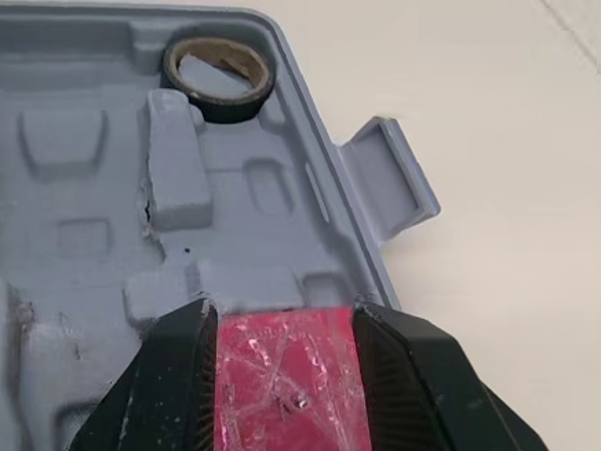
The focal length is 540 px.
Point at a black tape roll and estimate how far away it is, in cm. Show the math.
Pixel: (223, 53)
Edge pixels: (166, 80), (273, 80)
Apparent span = 273 - 166 = 107 px
True span ≈ 4.0 cm
Depth = focal length × true span / apparent span = 540 × 4.0 / 107 = 20.2 cm
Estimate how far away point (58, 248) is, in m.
0.157
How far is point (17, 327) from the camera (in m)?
0.138
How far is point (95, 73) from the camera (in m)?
0.199
